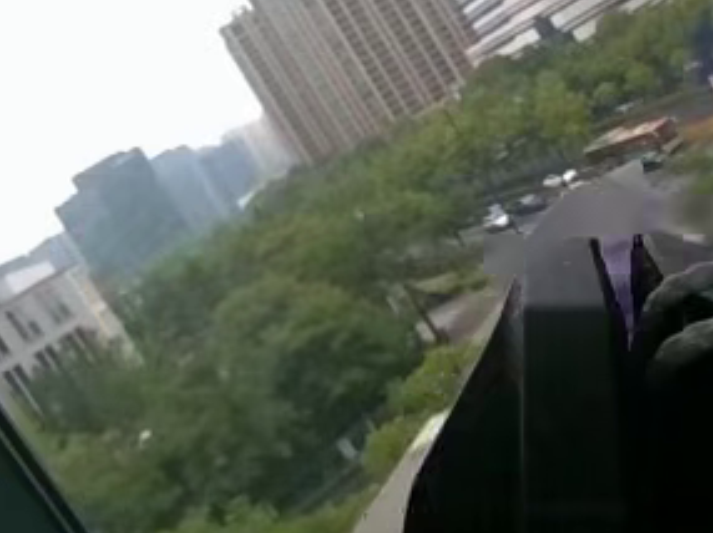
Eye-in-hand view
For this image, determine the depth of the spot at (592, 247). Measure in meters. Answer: Somewhere near 0.077 m.
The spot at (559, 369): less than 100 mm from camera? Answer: yes
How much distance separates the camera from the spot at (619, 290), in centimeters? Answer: I'd say 8.0 cm.
